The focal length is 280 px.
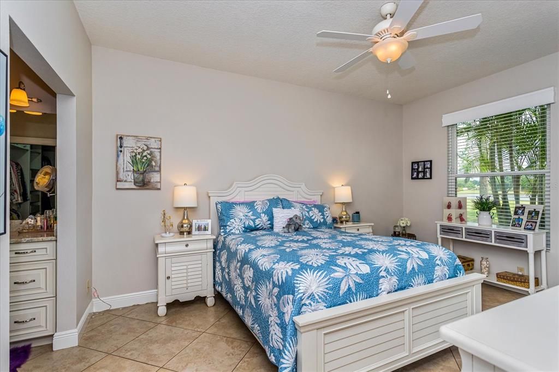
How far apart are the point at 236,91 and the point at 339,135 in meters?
1.78

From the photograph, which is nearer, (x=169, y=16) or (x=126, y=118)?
(x=169, y=16)

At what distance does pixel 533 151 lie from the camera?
11.2ft

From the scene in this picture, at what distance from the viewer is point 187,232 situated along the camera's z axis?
320cm

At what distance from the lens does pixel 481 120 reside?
3943 millimetres

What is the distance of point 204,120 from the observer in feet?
11.7

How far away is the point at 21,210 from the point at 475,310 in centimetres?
416

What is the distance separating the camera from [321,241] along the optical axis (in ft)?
8.57

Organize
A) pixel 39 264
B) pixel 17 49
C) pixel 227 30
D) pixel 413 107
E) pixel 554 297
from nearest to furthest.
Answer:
1. pixel 554 297
2. pixel 17 49
3. pixel 39 264
4. pixel 227 30
5. pixel 413 107

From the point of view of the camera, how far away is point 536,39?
2.92 metres

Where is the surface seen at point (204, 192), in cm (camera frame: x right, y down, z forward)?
(-94, 8, 352)

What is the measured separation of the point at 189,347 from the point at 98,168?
2056 millimetres

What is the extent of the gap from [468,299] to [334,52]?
8.90 feet

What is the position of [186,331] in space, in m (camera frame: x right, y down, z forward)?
(-0.82, 1.30, 2.52)

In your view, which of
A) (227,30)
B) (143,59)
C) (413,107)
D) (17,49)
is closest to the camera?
(17,49)

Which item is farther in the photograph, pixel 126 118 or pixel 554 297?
pixel 126 118

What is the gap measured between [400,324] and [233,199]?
2.36m

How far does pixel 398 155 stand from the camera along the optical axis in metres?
5.05

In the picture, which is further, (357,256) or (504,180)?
(504,180)

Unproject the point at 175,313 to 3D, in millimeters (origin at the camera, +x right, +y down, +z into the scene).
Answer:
(-1063, 1309, 2885)

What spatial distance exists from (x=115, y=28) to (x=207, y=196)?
6.42 ft

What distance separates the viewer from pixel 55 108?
117 inches

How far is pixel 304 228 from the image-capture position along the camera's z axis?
3467 mm
